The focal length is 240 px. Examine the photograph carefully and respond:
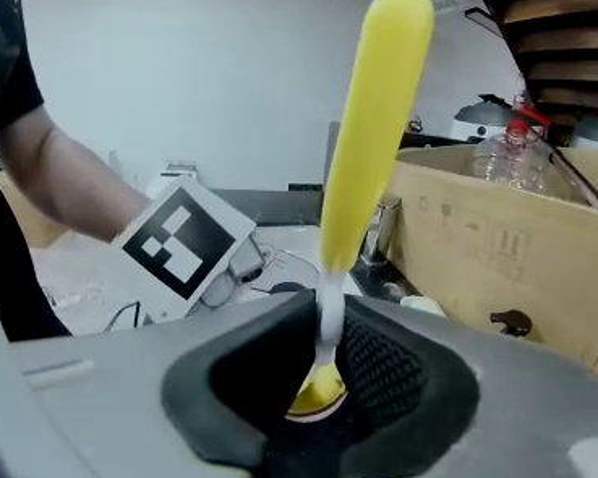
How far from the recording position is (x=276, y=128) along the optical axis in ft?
7.314

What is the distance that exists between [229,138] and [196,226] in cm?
233.8

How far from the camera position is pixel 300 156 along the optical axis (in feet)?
7.935

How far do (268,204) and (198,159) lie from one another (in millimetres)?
1796

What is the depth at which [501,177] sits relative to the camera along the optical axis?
19.09 inches

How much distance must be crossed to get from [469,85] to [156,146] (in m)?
3.761

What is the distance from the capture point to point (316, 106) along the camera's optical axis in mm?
2183

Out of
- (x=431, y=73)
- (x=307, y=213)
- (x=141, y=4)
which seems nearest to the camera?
(x=307, y=213)

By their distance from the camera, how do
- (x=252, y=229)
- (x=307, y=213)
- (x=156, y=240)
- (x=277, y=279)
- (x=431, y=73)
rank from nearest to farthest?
(x=156, y=240)
(x=252, y=229)
(x=277, y=279)
(x=307, y=213)
(x=431, y=73)

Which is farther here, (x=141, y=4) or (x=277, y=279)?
(x=141, y=4)

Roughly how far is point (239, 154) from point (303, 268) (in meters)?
2.321

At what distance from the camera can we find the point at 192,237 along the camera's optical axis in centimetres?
14.9

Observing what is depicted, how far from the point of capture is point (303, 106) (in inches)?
85.12

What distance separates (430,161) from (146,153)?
2.485m

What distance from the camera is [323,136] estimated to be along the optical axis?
2356 millimetres

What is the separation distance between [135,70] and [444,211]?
2670mm

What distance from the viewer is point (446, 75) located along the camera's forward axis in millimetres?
2172

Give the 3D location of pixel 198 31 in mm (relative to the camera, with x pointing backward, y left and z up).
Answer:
(-1643, 992, 1800)

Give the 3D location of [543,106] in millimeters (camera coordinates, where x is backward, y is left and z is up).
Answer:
(-1248, -2072, 989)

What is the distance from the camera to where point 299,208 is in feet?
2.704

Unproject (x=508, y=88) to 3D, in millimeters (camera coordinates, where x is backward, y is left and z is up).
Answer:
(-2266, -2984, 1978)

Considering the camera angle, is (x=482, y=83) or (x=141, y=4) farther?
(x=482, y=83)

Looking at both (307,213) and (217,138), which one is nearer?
(307,213)
